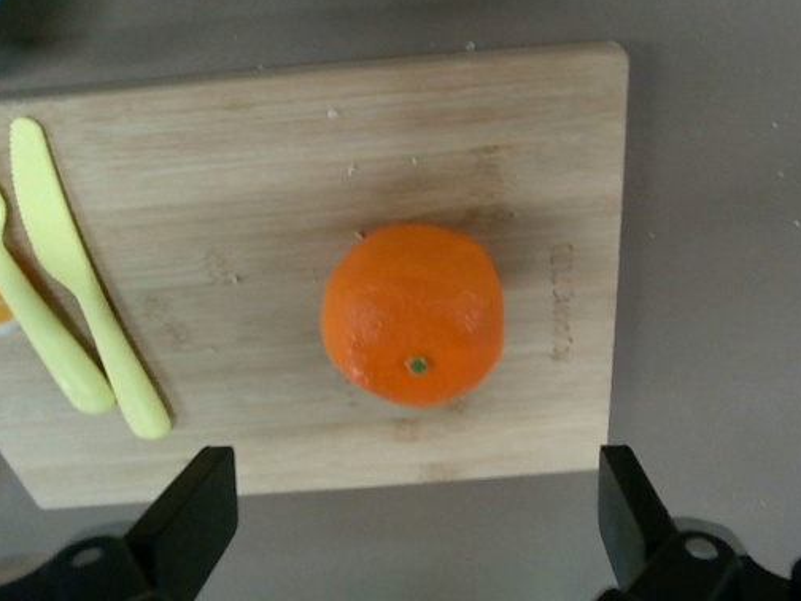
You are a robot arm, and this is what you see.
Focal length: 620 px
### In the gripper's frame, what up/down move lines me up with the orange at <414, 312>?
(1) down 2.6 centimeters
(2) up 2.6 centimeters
2

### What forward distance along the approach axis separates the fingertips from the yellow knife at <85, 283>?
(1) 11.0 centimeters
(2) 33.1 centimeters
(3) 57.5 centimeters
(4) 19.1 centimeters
1

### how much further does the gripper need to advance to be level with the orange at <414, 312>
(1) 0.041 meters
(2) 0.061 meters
2

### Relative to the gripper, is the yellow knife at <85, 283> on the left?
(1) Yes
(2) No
1

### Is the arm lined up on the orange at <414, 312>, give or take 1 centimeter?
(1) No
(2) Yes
1

